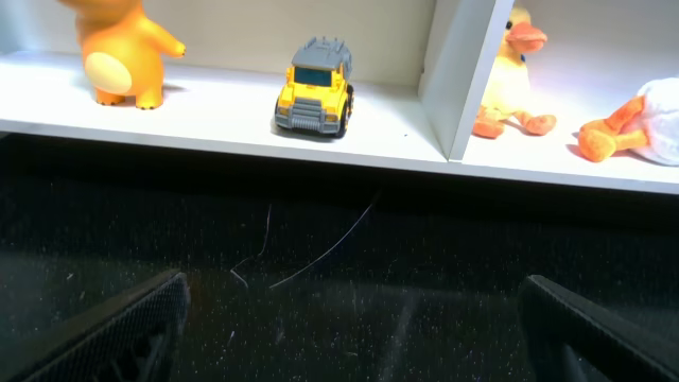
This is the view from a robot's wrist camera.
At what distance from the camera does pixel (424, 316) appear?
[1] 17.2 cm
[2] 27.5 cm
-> 2
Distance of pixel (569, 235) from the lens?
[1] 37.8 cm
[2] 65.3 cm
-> 1
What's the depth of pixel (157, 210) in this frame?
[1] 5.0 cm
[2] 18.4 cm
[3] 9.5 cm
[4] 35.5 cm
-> 4
